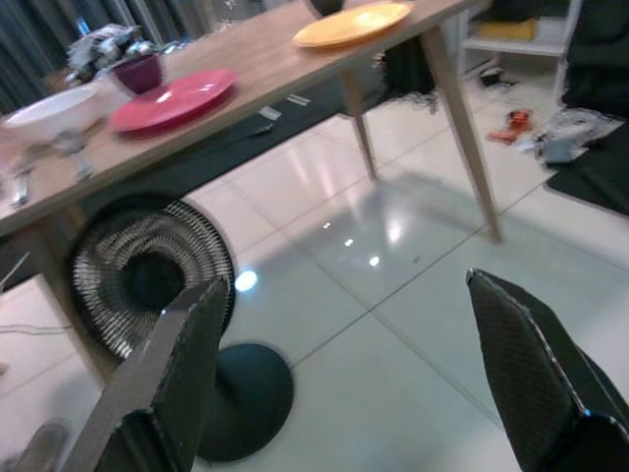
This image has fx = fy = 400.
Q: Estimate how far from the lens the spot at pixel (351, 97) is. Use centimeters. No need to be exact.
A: Approximately 126 cm
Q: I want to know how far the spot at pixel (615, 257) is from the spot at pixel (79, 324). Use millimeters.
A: Approximately 1138 mm
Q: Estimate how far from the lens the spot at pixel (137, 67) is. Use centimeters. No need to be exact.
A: Approximately 64 cm
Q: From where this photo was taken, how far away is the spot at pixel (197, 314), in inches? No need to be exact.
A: Approximately 3 in
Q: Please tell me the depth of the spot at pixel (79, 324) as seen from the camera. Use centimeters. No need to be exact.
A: Approximately 57 cm
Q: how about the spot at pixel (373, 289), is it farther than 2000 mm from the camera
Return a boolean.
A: False
